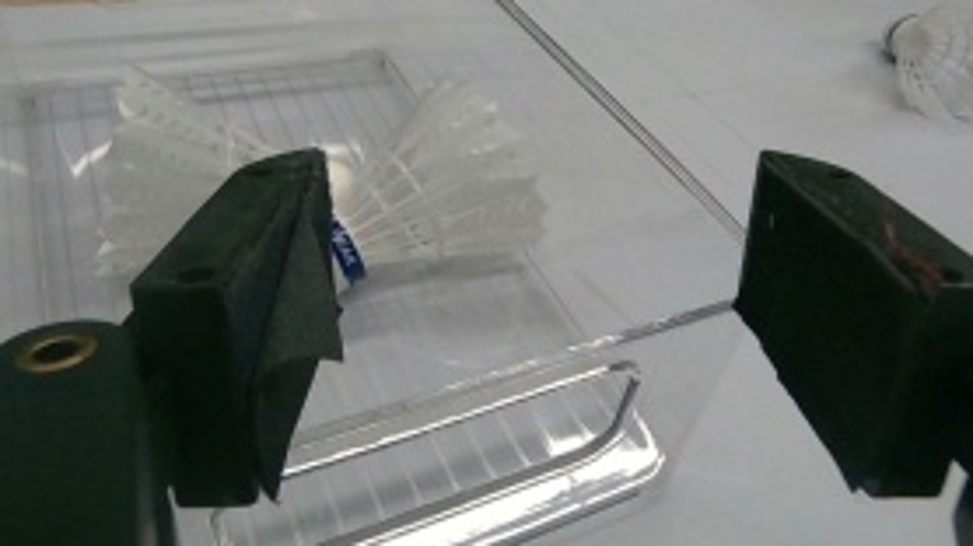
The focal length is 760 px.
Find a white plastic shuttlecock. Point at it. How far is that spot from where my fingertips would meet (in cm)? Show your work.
Where the fingertips would meet: pixel (539, 223), depth ≈ 10.8 cm
White plastic shuttlecock: pixel (953, 47), depth ≈ 40.8 cm
Forward = object depth − fingertip depth = 40.8 − 10.8 = 30.0 cm
Right of the fingertips ≈ 23.8 cm
Down from the fingertips ≈ -10.9 cm
Distance = √(forward² + right² + down²) = √(30.0² + 23.8² + (-10.9)²) = 39.8 cm
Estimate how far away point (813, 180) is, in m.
0.098
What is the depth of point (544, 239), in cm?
25.8
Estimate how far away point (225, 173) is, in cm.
22.2
